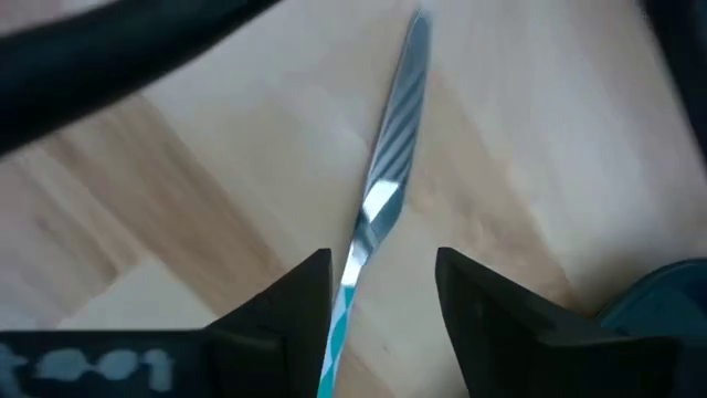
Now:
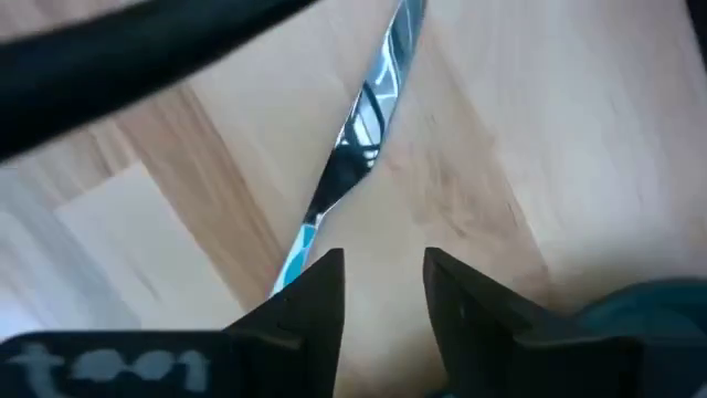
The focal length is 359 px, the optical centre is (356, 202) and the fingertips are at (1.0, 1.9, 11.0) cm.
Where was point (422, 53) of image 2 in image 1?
[430, 93]
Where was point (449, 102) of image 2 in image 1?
[460, 136]
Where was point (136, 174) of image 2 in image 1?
[148, 268]
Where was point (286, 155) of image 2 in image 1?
[312, 219]
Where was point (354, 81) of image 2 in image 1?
[369, 131]
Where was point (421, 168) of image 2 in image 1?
[443, 205]
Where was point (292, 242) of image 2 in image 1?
[333, 305]
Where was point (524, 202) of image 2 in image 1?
[538, 217]
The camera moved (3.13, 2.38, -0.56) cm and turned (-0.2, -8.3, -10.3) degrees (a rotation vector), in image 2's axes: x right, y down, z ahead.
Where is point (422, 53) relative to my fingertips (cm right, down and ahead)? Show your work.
Match in image 1: (430, 93)
Lens distortion: small
Corrected for the turn = (430, 93) rotated by (0.2, 8.3, 10.3) degrees = (506, 107)
Disparity in x = 506 - 422 = 84 px
Pixels from centre = 506 - 356 = 150 px
Depth = (focal length · move right - pixels from centre · move ahead) / disparity = (359 · 3.13 - 150 · (-0.56)) / 84 = (1123.67 - (-84)) / 84 = 1207.67 / 84 = 14.4 cm
Right of the camera = (x - centre x) · depth / focal length = (422 - 356) · 14.4 / 359 = 2.6 cm
Down from the camera = (y - centre y) · depth / focal length = (53 - 202) · 14.4 / 359 = -6.0 cm
Offset = (right, down, depth) - fingertips = (2.6, -6.0, 14.4) - (1.0, 1.9, 11.0) = (1.6, -7.9, 3.4) cm
Between the fingers? no
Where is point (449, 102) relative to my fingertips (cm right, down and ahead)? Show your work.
Match in image 1: (460, 136)
Lens distortion: small
Corrected for the turn = (460, 136) rotated by (0.2, 8.3, 10.3) degrees = (530, 157)
Disparity in x = 530 - 449 = 81 px
Pixels from centre = 530 - 356 = 174 px
Depth = (focal length · move right - pixels from centre · move ahead) / disparity = (359 · 3.13 - 174 · (-0.56)) / 81 = (1123.67 - (-97.44)) / 81 = 1221.11 / 81 = 15.1 cm
Right of the camera = (x - centre x) · depth / focal length = (449 - 356) · 15.1 / 359 = 3.9 cm
Down from the camera = (y - centre y) · depth / focal length = (102 - 202) · 15.1 / 359 = -4.2 cm
Offset = (right, down, depth) - fingertips = (3.9, -4.2, 15.1) - (1.0, 1.9, 11.0) = (2.9, -6.1, 4.1) cm
Between the fingers? no
